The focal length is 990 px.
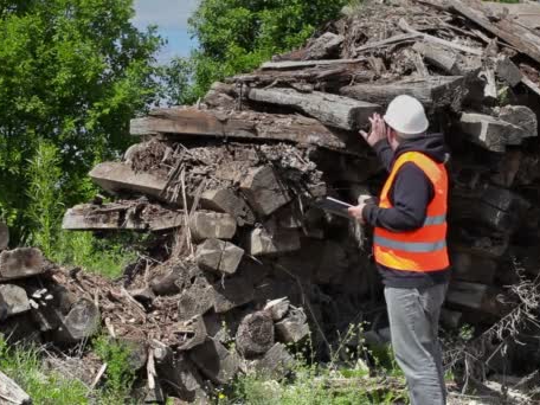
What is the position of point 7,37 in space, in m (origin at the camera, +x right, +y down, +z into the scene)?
(-3.22, -2.03, 12.24)

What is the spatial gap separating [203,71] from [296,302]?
651 centimetres

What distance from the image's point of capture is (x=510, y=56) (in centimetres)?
798

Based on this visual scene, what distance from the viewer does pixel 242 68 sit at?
42.7 feet

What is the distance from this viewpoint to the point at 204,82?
13429 millimetres

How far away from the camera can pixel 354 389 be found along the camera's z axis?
22.4ft

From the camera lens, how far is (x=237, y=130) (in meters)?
7.13

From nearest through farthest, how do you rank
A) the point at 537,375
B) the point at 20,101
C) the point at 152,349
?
the point at 152,349
the point at 537,375
the point at 20,101

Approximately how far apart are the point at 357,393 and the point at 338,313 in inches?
43.7

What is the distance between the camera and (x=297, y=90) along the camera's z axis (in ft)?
24.3

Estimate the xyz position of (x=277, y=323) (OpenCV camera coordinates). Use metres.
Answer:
(0.06, 0.88, 7.14)

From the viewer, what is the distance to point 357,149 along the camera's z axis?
709cm

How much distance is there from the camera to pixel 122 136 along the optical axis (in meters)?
13.1

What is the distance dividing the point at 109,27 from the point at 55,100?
1311 millimetres

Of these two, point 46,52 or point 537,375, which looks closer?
point 537,375

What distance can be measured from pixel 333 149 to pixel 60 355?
7.62ft

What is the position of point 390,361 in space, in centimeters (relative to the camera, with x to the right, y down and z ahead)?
(91, 120, 745)

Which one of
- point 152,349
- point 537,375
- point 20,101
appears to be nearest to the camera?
point 152,349

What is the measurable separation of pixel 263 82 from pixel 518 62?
210 centimetres

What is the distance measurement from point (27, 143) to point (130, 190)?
5141 millimetres

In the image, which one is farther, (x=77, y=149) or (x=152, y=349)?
(x=77, y=149)

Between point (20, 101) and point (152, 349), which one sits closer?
point (152, 349)

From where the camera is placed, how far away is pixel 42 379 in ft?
20.1
